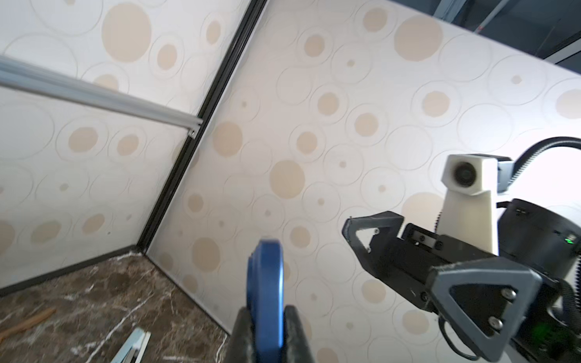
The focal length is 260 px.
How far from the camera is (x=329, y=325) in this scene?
74.5 centimetres

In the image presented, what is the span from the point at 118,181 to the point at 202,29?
0.420 m

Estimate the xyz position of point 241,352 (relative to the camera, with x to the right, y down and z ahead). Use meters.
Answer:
(-0.013, 0.043, 0.071)

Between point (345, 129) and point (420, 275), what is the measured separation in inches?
19.25

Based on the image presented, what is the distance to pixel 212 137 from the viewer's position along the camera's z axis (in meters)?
0.803

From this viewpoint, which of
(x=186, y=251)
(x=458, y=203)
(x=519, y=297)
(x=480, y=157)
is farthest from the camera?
(x=186, y=251)

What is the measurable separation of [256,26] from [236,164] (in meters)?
0.385

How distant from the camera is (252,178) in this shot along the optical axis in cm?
77.8

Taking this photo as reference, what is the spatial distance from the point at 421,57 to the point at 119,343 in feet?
2.998

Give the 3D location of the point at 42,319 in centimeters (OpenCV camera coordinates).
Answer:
(-49.1, 25.4, 48.2)

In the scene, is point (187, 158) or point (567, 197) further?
point (187, 158)

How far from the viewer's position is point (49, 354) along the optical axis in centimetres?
44.8

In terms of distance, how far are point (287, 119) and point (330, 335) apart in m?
0.566

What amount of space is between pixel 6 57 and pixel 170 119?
33.4 cm

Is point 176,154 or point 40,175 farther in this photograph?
point 176,154

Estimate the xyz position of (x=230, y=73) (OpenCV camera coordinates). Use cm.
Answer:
(-18.1, -30.1, 75.6)

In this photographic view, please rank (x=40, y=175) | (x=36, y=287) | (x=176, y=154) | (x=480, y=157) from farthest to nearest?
(x=176, y=154) → (x=36, y=287) → (x=40, y=175) → (x=480, y=157)

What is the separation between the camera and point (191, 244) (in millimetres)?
838

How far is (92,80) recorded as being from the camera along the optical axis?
0.451 metres

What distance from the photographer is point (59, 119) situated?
0.441 m

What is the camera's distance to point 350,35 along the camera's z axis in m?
0.689

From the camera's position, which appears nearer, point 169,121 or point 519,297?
point 519,297

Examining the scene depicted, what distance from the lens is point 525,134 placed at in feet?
2.046
